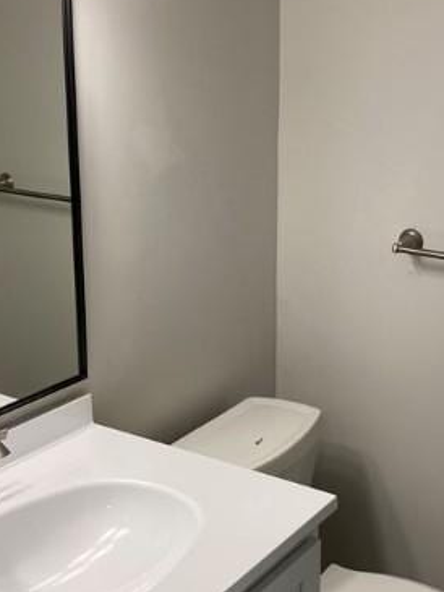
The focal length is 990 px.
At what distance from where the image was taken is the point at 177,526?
1.54 metres

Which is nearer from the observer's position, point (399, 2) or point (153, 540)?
point (153, 540)

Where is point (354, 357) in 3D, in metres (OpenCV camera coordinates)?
(0.31, 0.14, 2.28)

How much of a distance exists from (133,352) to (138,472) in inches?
14.0

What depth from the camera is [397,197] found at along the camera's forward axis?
213 centimetres

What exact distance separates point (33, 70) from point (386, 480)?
125 cm

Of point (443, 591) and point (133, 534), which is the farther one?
point (443, 591)

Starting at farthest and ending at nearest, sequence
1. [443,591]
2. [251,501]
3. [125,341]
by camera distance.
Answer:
[443,591] > [125,341] > [251,501]

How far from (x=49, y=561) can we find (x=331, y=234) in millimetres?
1040

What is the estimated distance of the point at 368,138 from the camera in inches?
84.1

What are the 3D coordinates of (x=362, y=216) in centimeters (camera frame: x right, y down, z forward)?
(31, -18, 219)

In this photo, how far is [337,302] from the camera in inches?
89.7

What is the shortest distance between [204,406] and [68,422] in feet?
1.47

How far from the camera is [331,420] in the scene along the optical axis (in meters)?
2.36

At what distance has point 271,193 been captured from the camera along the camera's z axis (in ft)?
7.48

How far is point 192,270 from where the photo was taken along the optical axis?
81.1 inches

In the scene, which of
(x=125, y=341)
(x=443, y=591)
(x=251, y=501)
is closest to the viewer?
(x=251, y=501)

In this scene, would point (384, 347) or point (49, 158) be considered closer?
point (49, 158)

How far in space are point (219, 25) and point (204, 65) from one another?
96 mm

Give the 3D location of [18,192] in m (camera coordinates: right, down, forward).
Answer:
(-0.34, -0.17, 1.67)

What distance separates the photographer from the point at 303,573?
5.07 feet

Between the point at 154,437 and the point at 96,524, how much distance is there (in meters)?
0.46

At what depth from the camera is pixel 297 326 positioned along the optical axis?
7.75 ft
